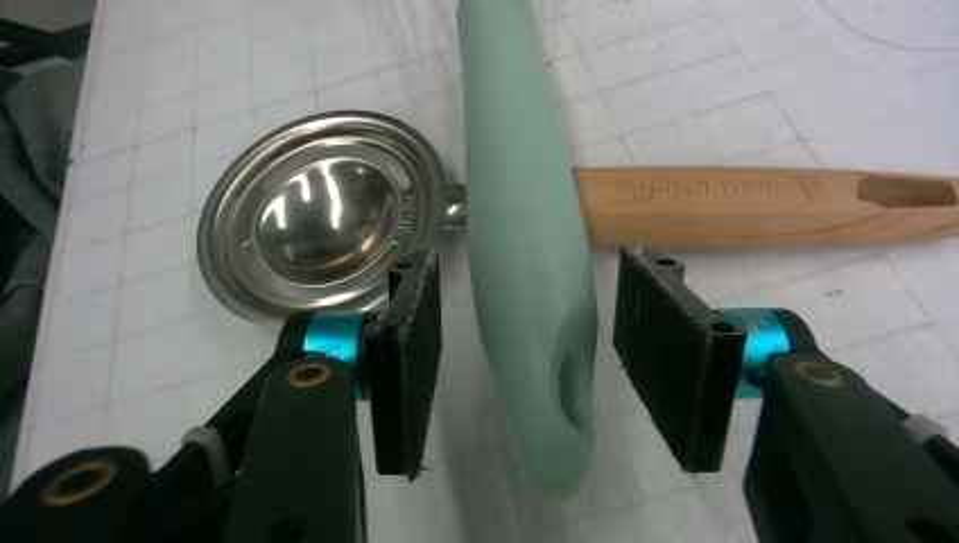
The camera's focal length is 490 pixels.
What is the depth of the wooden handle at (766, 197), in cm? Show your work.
True span ≈ 1.9 cm
Edge pixels: (766, 168), (766, 245)
Apparent span = 245 - 168 = 77 px
Distance = focal length × true span / apparent span = 490 × 1.9 / 77 = 12.1 cm
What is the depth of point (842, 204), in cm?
11.6
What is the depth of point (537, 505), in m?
0.11
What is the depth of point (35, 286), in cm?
26.6
